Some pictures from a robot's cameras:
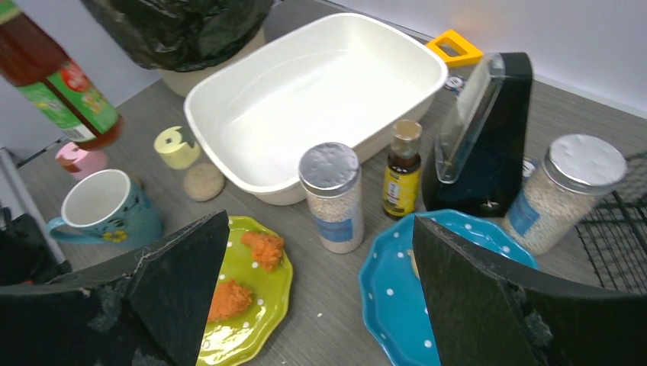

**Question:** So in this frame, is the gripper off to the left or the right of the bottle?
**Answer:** right

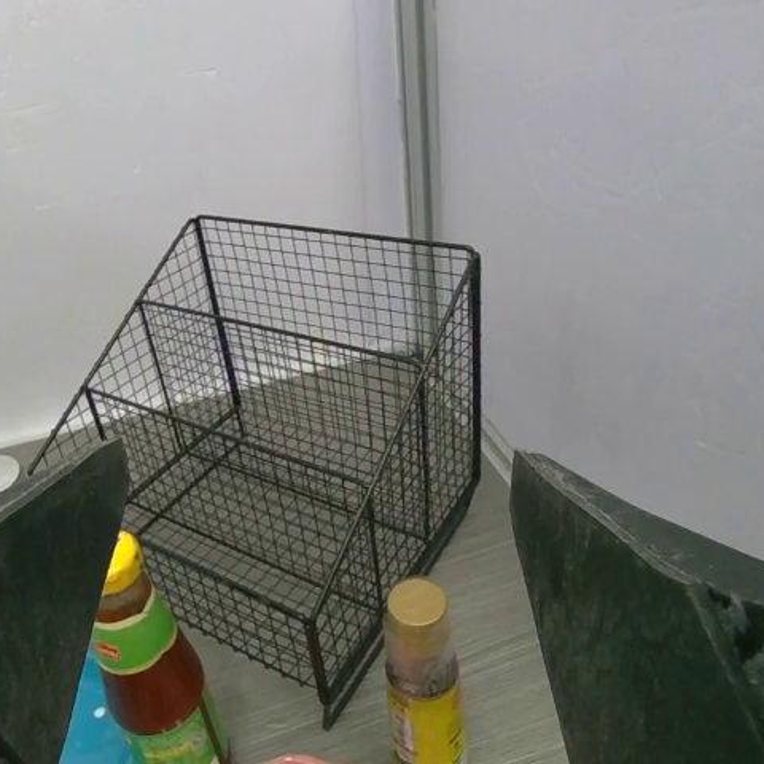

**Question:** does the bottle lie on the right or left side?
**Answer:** left

